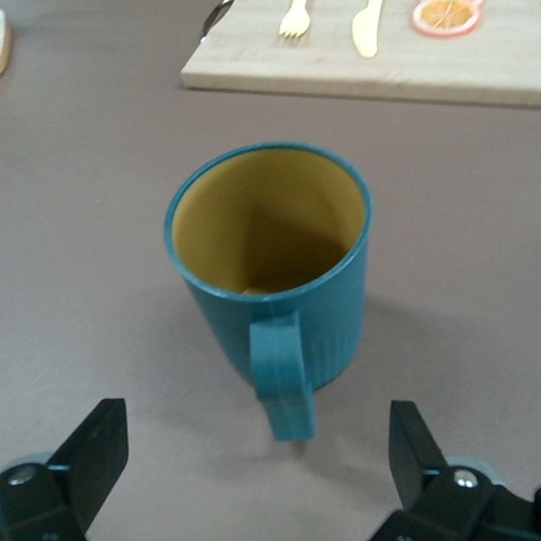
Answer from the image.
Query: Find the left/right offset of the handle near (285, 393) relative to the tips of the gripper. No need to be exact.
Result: right: 1 centimetre
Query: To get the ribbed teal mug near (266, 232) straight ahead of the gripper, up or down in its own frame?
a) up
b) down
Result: a
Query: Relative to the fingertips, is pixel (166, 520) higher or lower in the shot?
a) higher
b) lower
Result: b
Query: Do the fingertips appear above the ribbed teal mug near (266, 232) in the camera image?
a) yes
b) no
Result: b
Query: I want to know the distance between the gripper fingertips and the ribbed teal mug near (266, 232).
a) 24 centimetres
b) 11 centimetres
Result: b
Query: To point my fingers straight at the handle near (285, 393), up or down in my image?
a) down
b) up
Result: b
